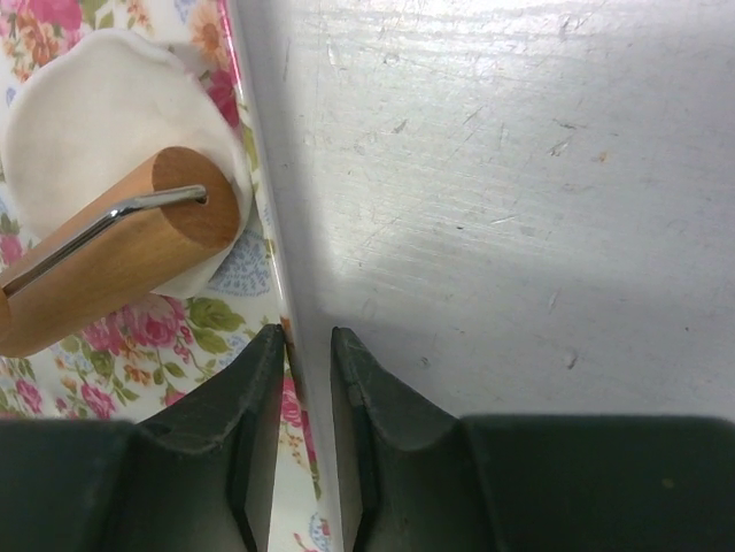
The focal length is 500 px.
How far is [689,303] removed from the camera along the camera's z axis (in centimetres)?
11.5

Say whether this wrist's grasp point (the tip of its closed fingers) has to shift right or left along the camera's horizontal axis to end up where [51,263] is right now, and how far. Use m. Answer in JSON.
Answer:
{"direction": "left", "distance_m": 0.065}

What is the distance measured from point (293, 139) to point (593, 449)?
0.119 m

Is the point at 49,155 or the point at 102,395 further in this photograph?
the point at 102,395

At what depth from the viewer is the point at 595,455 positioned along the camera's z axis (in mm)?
34

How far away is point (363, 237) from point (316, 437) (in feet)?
0.232

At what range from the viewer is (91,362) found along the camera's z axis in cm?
20.1

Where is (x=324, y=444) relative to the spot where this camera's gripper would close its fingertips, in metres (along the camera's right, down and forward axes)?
(0.003, 0.038, 0.018)

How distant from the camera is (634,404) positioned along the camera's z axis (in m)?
0.126

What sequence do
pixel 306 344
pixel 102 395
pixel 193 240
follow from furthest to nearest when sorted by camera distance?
pixel 102 395
pixel 306 344
pixel 193 240

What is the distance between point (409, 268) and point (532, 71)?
0.180 ft

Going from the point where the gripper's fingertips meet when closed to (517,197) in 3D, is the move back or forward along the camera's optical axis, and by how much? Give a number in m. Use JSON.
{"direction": "back", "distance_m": 0.027}

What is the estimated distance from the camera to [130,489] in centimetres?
3.5

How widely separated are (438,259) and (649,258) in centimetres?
4.7

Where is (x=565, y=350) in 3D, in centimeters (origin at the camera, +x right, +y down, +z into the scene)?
(4.8, 1.8, 12.8)

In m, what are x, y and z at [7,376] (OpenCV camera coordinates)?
(-0.184, 0.052, 0.236)

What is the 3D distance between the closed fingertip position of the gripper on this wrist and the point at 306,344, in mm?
9

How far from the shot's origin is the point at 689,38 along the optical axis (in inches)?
3.96

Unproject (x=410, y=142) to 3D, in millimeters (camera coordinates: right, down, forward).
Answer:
(10, -33, 126)

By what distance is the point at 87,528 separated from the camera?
0.029m

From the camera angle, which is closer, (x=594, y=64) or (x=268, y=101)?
(x=594, y=64)

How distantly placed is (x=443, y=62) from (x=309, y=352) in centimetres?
9.1

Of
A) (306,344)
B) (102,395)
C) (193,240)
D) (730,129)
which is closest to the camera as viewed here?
(730,129)

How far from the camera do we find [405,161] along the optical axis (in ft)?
0.418

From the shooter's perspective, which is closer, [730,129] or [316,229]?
[730,129]

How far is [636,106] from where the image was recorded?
0.350ft

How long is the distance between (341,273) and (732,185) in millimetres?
90
